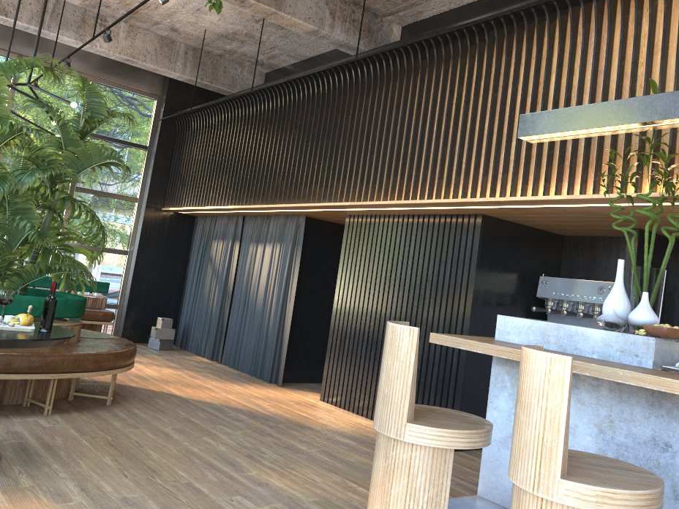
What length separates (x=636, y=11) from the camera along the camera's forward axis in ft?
13.1

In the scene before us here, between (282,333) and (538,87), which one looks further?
(282,333)

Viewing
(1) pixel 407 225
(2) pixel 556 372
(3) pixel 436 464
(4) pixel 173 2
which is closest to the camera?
(2) pixel 556 372

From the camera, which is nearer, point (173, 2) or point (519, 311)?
point (519, 311)

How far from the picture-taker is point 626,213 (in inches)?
177

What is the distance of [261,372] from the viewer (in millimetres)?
8160

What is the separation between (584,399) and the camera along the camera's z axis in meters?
3.35

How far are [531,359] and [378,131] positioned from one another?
13.5 ft

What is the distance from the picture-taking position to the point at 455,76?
17.8 feet

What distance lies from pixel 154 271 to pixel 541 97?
7215 mm

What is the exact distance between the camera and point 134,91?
10.1 metres

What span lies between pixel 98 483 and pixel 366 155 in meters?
3.66

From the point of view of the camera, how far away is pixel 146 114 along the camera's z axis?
1030cm

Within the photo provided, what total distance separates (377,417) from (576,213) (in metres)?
2.66

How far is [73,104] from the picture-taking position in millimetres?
6530

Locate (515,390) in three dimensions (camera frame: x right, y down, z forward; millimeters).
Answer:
(1016, 787, 3726)

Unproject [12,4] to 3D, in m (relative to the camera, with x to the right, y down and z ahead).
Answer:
(-4.08, -3.15, 8.39)

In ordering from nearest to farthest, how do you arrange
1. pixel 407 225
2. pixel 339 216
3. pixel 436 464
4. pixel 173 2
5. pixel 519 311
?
pixel 436 464 < pixel 519 311 < pixel 407 225 < pixel 339 216 < pixel 173 2

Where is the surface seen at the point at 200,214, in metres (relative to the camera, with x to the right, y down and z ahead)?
(-2.10, -0.62, 10.14)

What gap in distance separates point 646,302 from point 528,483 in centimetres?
150

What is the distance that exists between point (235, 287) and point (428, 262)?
146 inches

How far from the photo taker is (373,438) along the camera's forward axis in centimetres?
567

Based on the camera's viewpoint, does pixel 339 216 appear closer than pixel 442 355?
No
